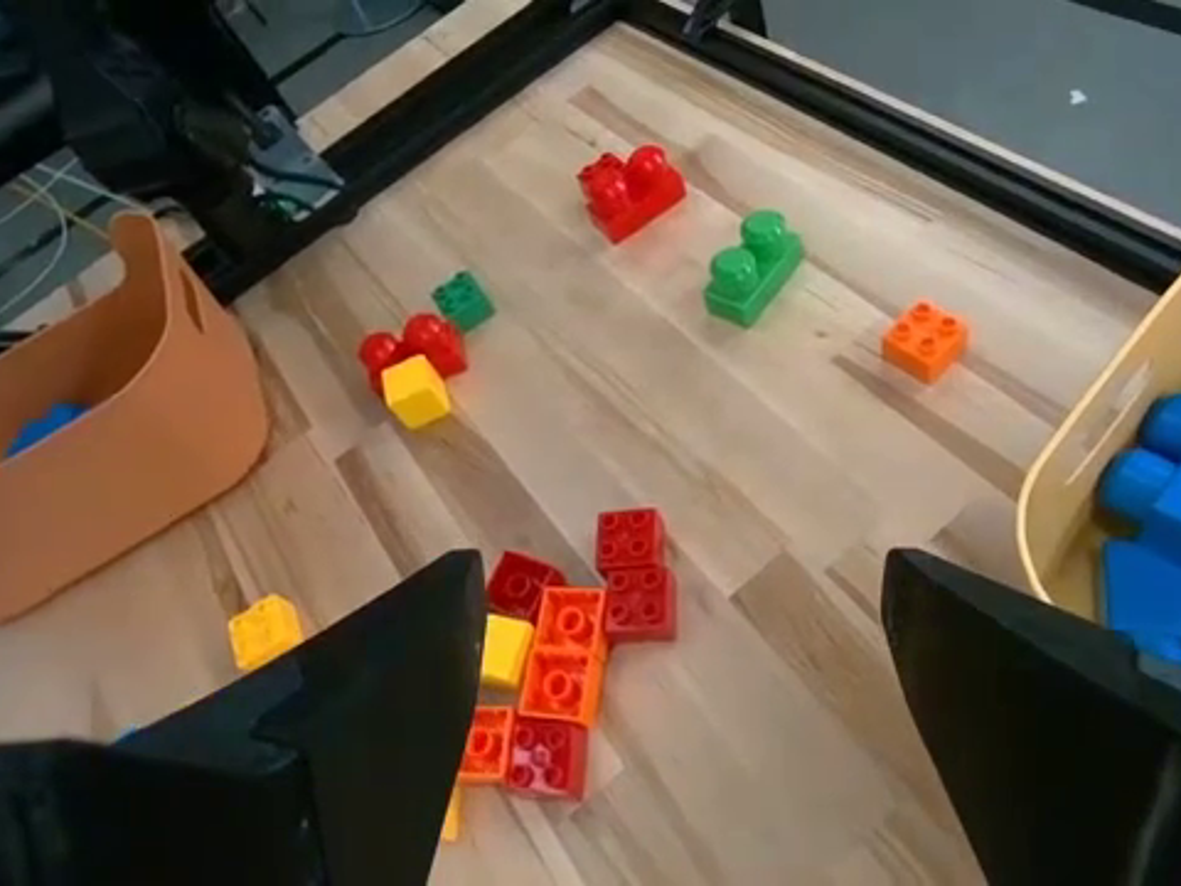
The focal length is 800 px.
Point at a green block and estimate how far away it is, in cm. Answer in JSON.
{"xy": [754, 269], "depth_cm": 46.4}
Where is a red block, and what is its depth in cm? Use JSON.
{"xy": [633, 188], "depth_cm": 54.5}
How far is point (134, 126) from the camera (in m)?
0.52
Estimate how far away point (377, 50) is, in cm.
264.4
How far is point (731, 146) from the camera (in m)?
0.57
